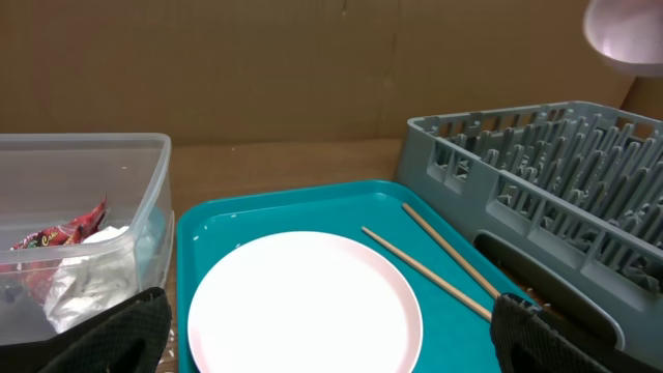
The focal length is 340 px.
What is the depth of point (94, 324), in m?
0.07
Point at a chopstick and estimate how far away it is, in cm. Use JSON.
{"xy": [406, 258], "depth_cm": 36.0}
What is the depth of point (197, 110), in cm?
55.6
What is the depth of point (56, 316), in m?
0.23
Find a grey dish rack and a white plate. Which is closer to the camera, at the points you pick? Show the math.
Grey dish rack: at (537, 175), depth: about 55.7 cm
White plate: at (305, 305), depth: about 29.9 cm
Compare the depths: 29.9 < 55.7
Closer: white plate
